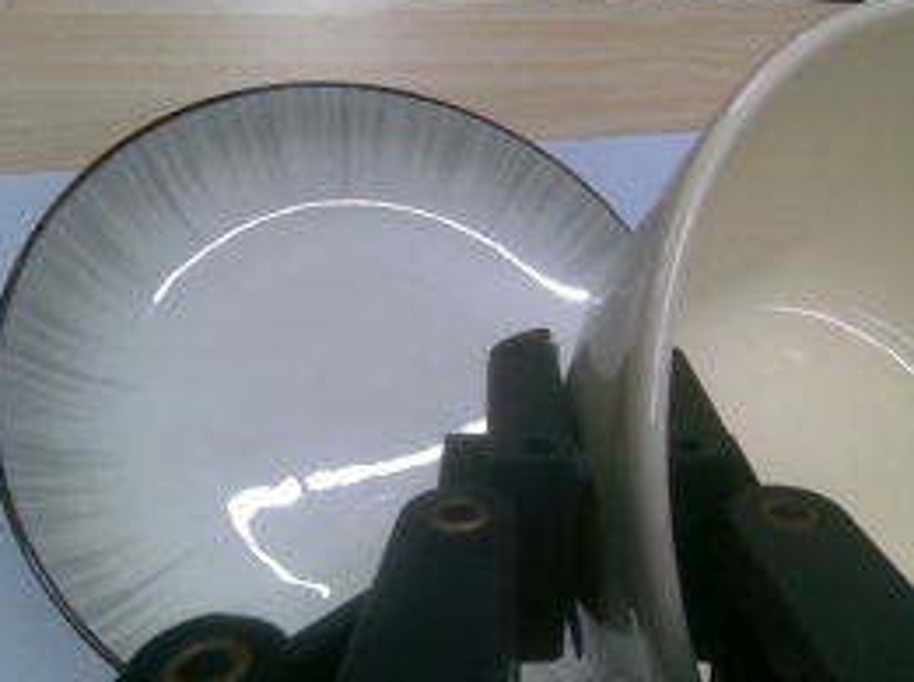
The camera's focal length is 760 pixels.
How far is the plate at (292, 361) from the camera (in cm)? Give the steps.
Actual size ~ 16.5 cm
Edges: (42, 580), (465, 113)
Size in pixels = sqrt((465 - 42)**2 + (580 - 113)**2) = 630 px
Distance from the camera = focal length * actual size / size in pixels = 760 * 16.5 / 630 = 19.9 cm
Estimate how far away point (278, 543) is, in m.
0.189
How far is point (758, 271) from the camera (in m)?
0.147
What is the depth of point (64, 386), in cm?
17.4
